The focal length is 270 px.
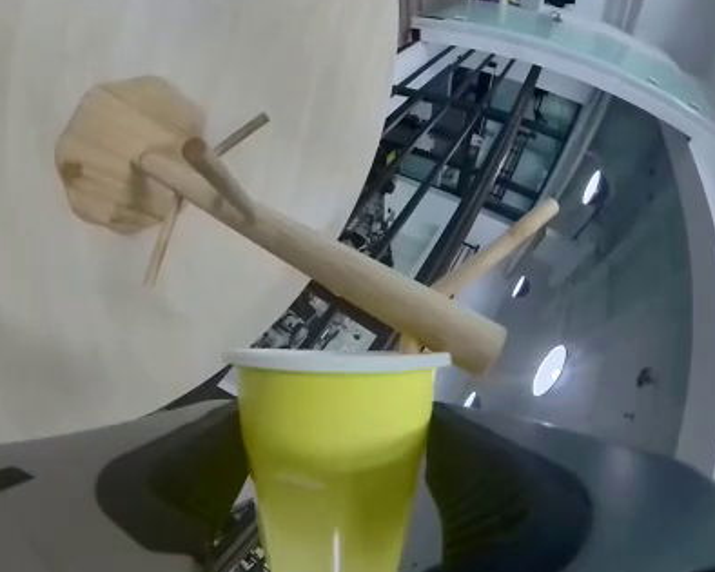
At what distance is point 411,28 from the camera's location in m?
1.548

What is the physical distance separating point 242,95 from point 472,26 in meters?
2.102

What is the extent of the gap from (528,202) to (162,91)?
7.294 m

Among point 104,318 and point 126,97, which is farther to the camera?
point 104,318

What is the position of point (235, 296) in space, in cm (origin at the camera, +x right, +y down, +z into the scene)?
(-21.6, 2.1, 45.8)

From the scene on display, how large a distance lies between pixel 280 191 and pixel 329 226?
0.194 m

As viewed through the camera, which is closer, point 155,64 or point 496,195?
point 155,64

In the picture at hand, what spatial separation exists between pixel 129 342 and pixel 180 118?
0.985ft

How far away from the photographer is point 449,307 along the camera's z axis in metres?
0.099

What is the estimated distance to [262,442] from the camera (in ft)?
0.245

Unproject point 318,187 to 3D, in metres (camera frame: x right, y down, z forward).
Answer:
(-0.074, -0.189, 0.504)

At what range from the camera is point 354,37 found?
361 millimetres

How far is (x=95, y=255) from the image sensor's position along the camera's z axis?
22.3 cm

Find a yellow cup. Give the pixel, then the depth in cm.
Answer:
[333,471], 7.0 cm

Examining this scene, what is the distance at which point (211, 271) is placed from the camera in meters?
0.385

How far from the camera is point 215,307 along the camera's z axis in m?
0.428

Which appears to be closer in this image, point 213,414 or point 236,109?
point 213,414

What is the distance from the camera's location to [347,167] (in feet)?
1.796
